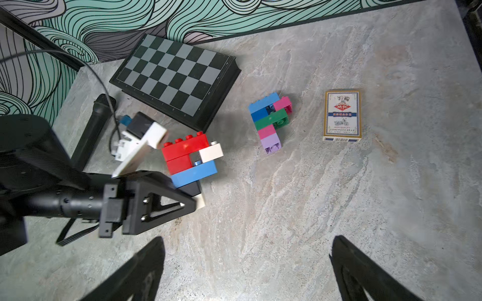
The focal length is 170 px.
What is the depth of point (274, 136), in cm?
30.9
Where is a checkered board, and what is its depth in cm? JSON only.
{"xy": [172, 78], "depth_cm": 42.0}
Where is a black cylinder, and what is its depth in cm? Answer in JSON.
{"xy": [91, 130], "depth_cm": 46.9}
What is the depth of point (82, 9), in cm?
49.8
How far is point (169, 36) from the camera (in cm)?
53.1
